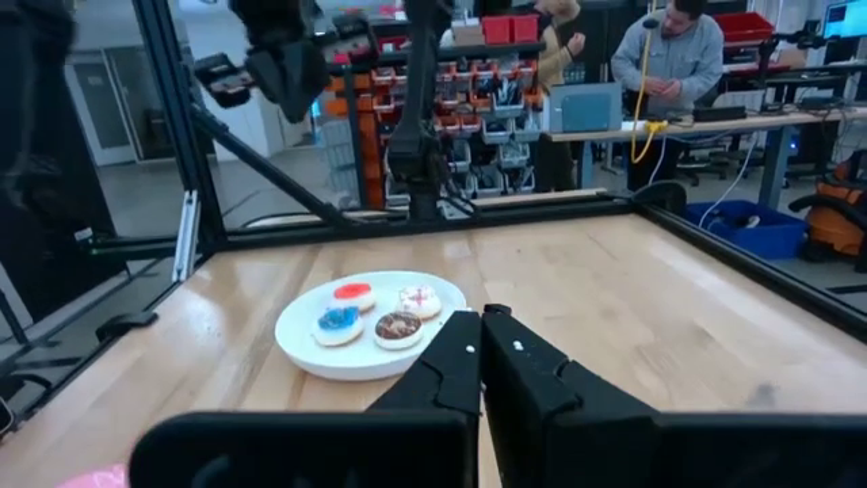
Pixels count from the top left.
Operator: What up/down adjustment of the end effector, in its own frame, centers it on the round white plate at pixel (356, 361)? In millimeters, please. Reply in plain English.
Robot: Go 187 mm down.
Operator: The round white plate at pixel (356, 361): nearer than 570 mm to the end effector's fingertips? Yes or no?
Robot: yes
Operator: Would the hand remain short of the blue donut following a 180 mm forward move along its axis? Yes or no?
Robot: yes
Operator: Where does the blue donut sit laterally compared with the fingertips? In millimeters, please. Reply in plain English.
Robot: Probably 108 mm left.
